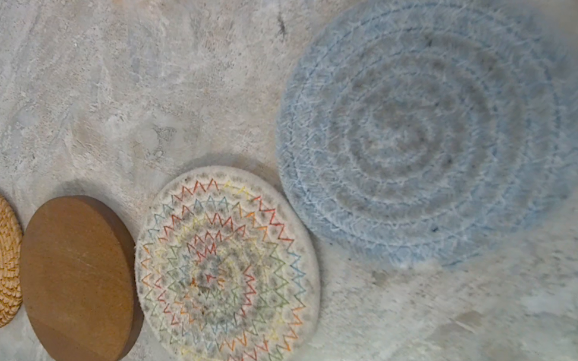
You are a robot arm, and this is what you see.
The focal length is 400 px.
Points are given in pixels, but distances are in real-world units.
How far is point (563, 344) from point (72, 275)? Reply in plain English.

From point (563, 344) to point (72, 275) it is 24.1cm.

Which has the lower depth value, point (236, 322) or point (6, 26)? Reply in plain English.

Out of point (236, 322) and point (6, 26), closest to the camera is point (236, 322).

What's the distance between point (107, 239) and point (236, 322)? Reply in plain English.

Point (236, 322) lies at a distance from point (107, 239) of about 9.0cm.

How far away does point (0, 57) sit from the point where this was shot? Reply in plain English.

From where the picture was taken, point (0, 57) is about 26.8cm away.

